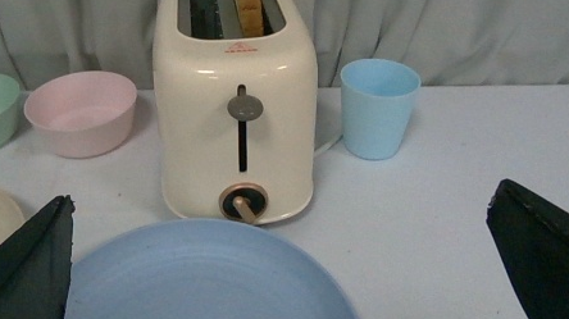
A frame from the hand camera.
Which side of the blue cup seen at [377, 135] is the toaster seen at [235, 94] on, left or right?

Left.

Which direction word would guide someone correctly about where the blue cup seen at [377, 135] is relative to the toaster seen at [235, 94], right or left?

Right.

